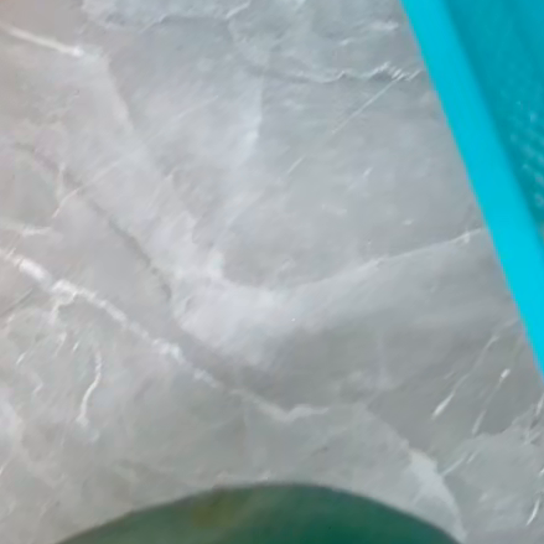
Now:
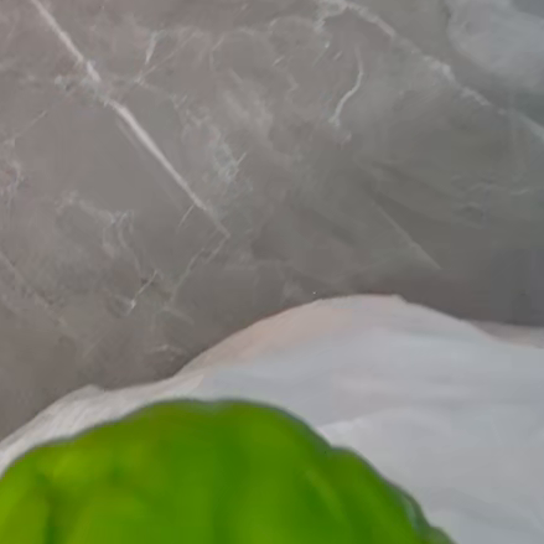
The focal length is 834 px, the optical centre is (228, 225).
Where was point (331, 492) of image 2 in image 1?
moved
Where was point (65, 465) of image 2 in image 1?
moved
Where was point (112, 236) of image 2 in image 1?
out of view
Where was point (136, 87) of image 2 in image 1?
out of view
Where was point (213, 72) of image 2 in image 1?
out of view
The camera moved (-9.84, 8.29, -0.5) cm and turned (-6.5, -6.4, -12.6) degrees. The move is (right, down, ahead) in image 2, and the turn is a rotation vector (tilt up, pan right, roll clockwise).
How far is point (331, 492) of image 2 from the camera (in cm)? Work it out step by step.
Match in image 1: it moved, so can't triangulate
Depth by eye ≈ 7.8 cm
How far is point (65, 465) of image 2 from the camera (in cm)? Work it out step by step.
Match in image 1: it moved, so can't triangulate
Depth by eye ≈ 8.0 cm
